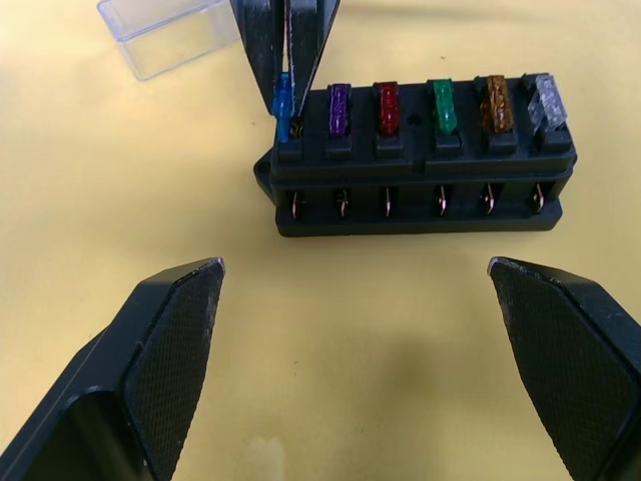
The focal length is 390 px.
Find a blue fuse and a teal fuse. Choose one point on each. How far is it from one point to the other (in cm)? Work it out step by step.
Blue fuse: at (281, 105), depth ≈ 11.8 cm
Teal fuse: at (444, 92), depth ≈ 12.0 cm
Offset across the image ≈ 5.0 cm
Depth offset = 12.0 − 11.8 = 0.2 cm
Total distance = √(offset across the image² + depth offset²) = √(5.0² + 0.2²) = 5.0 cm
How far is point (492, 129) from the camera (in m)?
0.115
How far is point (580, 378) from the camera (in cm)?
6.7
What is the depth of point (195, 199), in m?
0.151
